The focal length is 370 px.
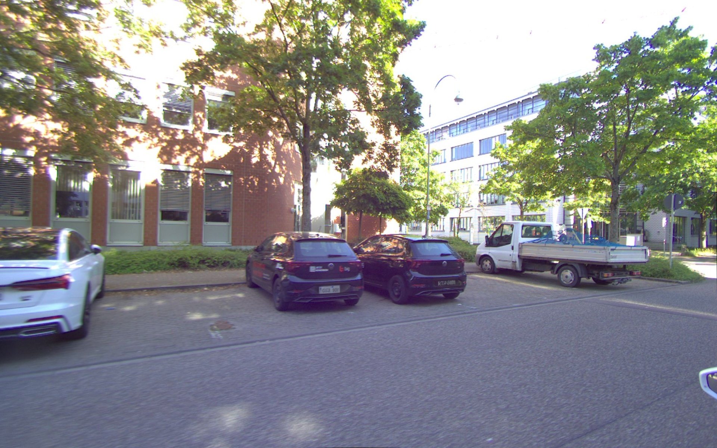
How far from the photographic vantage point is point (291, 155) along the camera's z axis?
1935cm

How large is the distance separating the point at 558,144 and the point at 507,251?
5.54 m

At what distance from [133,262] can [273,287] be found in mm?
6050

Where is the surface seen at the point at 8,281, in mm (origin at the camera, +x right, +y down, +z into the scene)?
(-3906, 581, 4067)

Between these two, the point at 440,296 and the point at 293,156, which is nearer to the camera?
the point at 440,296

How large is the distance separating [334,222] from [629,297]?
17.9 meters

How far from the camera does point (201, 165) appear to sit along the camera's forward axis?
16.3m

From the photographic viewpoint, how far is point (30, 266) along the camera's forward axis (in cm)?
421

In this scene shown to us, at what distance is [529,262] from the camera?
41.2 ft

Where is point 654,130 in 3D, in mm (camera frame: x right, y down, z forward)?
(12620, -3998, 15807)

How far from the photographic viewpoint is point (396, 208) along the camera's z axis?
18.2 metres

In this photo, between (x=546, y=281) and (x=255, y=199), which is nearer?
(x=546, y=281)

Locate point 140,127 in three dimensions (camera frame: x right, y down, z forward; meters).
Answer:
(-9.06, -3.93, 15.10)

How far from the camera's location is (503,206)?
4836cm

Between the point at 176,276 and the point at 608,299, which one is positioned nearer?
the point at 608,299

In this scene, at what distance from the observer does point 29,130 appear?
13.3 metres

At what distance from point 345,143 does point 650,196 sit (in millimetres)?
30510

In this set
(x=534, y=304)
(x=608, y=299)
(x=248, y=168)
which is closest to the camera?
(x=534, y=304)

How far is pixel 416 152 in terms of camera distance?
106ft

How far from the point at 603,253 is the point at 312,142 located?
8552mm

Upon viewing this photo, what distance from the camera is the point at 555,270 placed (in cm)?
1124

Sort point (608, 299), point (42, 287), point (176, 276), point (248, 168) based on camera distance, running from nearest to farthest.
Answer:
point (42, 287)
point (608, 299)
point (176, 276)
point (248, 168)

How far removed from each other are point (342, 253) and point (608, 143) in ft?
53.8
